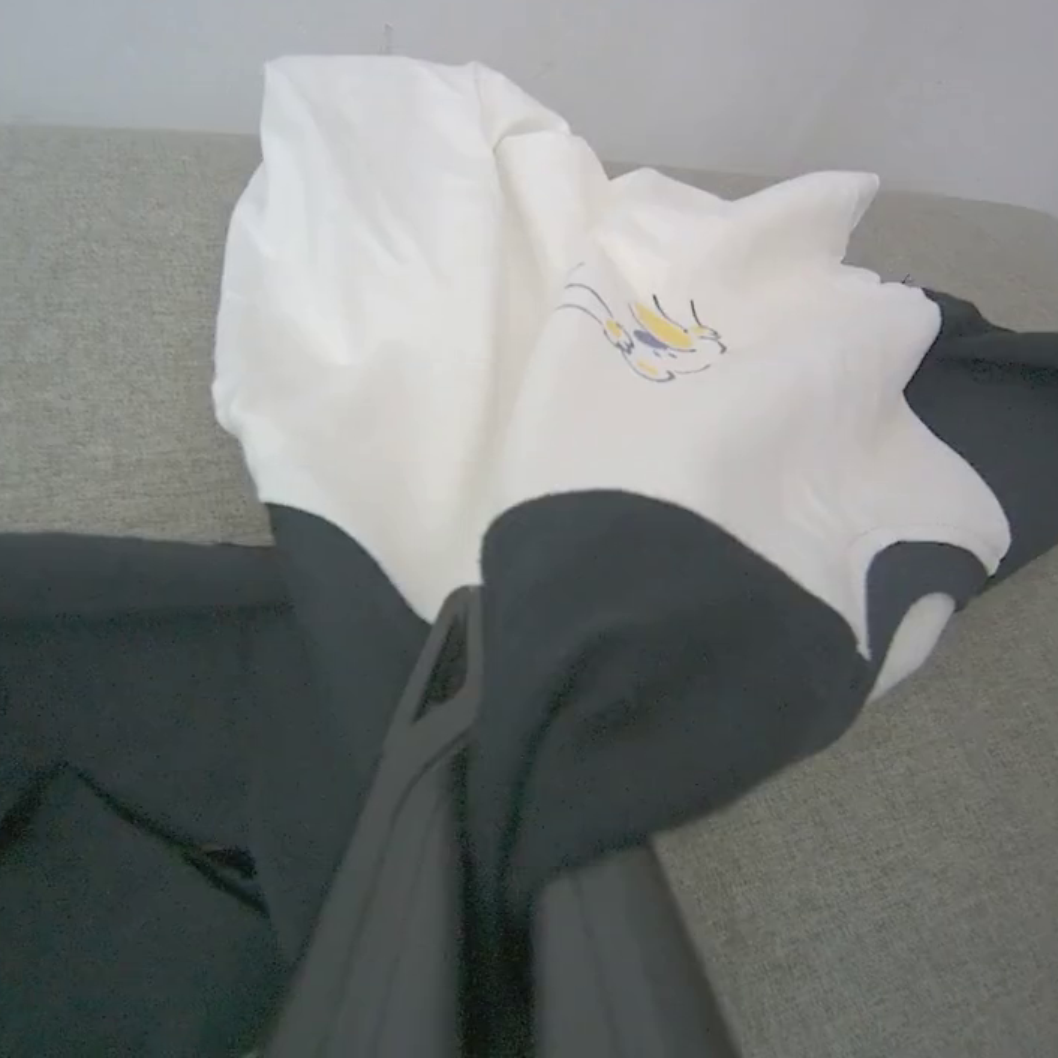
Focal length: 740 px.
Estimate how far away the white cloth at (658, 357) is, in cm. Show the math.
Actual span ≈ 24.3 cm
Edge pixels: (217, 323), (908, 377)
Span in pixels = sqrt((908 - 217)^2 + (377 - 323)^2) = 693 px
Depth = focal length * actual span / span in pixels = 740 * 24.3 / 693 = 25.9 cm
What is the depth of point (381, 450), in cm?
19.6
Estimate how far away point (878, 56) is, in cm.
53.5
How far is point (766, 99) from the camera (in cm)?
54.0
